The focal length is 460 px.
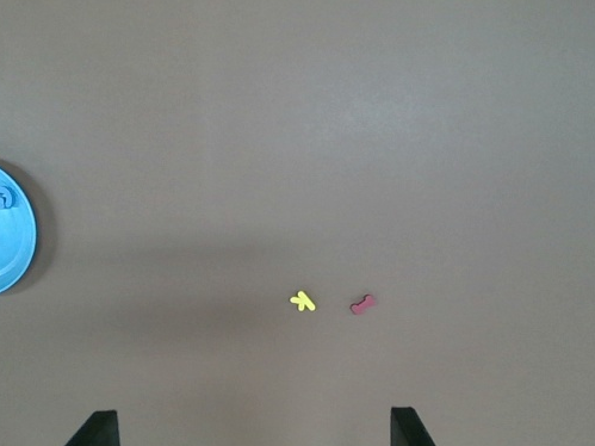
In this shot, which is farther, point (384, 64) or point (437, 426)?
point (437, 426)

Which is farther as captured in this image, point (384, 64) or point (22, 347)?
point (22, 347)

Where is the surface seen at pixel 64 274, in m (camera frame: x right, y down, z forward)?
(-0.334, 0.075, 0.649)

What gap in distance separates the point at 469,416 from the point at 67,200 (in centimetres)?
66.2

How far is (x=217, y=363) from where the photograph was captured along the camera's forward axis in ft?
2.185

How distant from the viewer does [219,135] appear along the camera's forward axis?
24.68 inches

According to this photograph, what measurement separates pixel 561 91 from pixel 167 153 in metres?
0.529

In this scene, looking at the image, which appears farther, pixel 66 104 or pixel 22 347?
pixel 22 347

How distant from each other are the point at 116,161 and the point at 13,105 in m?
0.156

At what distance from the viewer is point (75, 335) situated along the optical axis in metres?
0.662

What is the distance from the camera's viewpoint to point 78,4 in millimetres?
606

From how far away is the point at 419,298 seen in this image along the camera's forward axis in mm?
655

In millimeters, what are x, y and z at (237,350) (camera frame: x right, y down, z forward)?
(-87, 186, 664)

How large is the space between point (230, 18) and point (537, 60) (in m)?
0.402

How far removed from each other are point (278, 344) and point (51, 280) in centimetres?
34.0

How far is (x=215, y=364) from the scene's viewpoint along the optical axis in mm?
666

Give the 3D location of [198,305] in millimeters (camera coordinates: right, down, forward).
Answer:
(-142, 120, 656)

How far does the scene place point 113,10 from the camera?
1.993 feet

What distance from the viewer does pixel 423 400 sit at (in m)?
0.673

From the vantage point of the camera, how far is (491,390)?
0.671m

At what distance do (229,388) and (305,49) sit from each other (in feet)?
1.601
